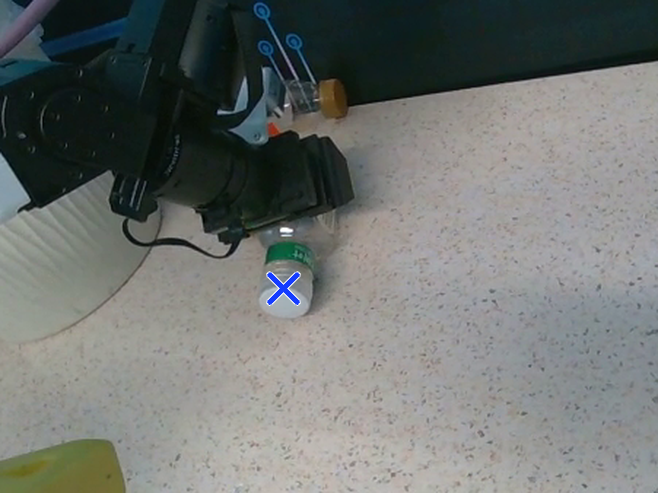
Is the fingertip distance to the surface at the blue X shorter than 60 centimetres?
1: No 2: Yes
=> 2
